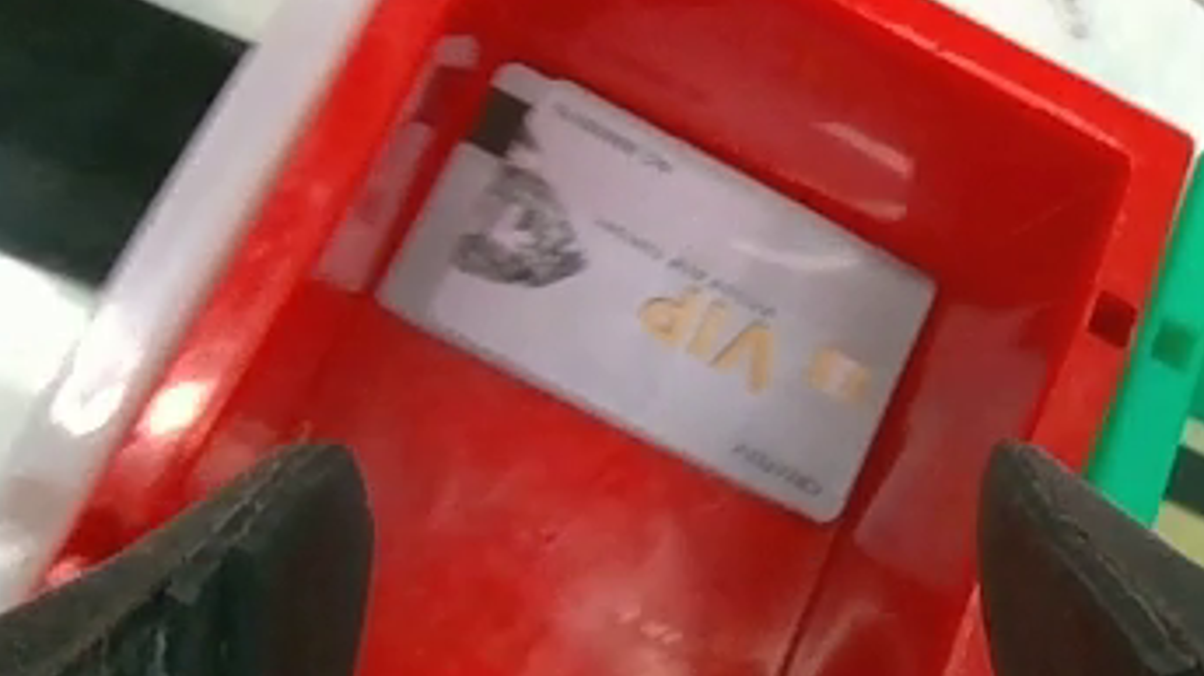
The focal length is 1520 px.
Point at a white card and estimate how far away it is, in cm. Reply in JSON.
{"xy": [656, 288], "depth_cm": 28.5}
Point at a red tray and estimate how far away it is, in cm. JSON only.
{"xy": [841, 1], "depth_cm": 22.5}
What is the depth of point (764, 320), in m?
0.288
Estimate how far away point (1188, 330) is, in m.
0.222
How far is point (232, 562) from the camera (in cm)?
11.1
